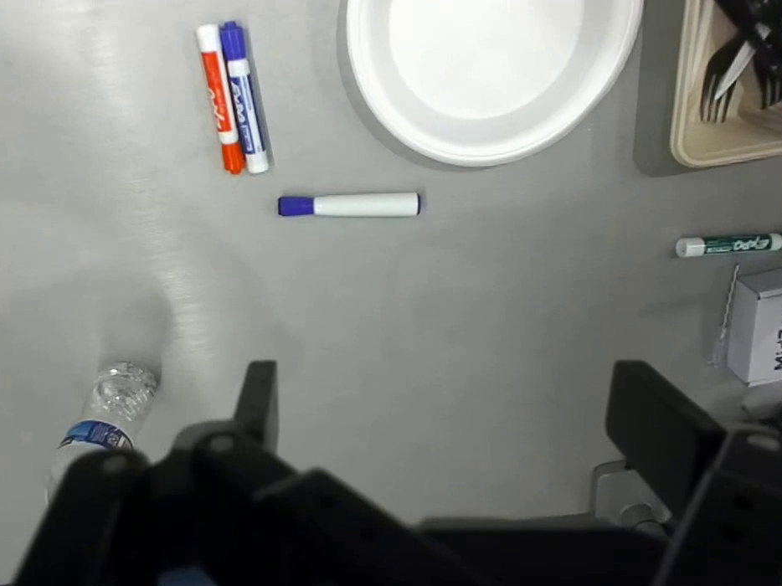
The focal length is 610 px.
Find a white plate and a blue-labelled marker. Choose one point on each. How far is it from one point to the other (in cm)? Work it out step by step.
White plate: at (495, 50), depth ≈ 50.0 cm
Blue-labelled marker: at (245, 104), depth ≈ 50.1 cm
Difference in the image plane ≈ 20.8 cm
Depth difference = 50.1 - 50.0 = 0.1 cm
Straight-line distance = √(difference in the image plane² + depth difference²) = √(20.8² + 0.1²) = 20.8 cm
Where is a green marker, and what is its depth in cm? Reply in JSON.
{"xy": [742, 245], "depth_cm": 58.2}
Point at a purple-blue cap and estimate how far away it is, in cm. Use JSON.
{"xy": [297, 207], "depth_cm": 54.7}
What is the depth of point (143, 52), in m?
0.496
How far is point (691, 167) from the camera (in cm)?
51.1
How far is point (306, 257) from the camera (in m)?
0.592
